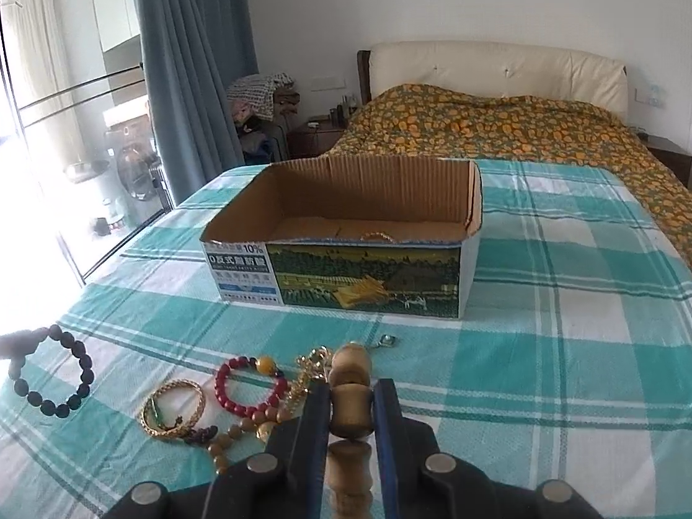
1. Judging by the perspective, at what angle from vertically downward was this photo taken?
Around 58 degrees.
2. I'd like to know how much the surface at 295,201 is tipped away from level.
Around 90 degrees.
